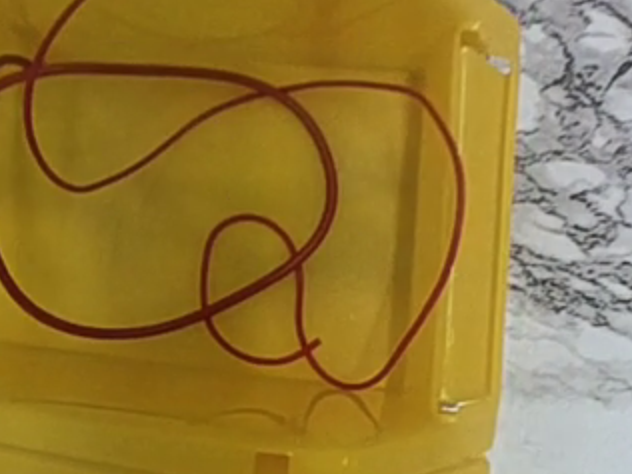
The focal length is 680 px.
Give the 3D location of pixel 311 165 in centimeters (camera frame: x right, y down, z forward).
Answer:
(-0.1, -2.2, 20.8)

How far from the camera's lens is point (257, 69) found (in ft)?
0.671

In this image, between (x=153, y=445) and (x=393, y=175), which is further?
(x=393, y=175)

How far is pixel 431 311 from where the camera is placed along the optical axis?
6.50 inches

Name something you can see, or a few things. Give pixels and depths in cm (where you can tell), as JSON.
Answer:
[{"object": "yellow bin", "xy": [159, 443], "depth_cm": 13.0}, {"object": "red cable", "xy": [207, 265]}]

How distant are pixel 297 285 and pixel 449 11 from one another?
9.1 centimetres

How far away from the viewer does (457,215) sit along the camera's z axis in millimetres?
160

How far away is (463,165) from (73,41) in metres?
0.112

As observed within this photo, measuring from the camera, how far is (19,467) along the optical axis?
0.433 feet

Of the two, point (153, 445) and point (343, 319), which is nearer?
point (153, 445)

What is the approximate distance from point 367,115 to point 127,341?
0.103 metres

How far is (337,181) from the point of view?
0.678 ft

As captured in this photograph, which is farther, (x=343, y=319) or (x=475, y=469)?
(x=343, y=319)

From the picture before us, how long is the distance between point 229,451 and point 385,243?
94 mm

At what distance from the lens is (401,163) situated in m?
0.206

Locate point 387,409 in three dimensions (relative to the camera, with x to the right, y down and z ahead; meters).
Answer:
(0.020, 0.046, 0.179)

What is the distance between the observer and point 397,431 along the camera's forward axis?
15.0 centimetres

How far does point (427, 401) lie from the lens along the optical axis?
0.163 m
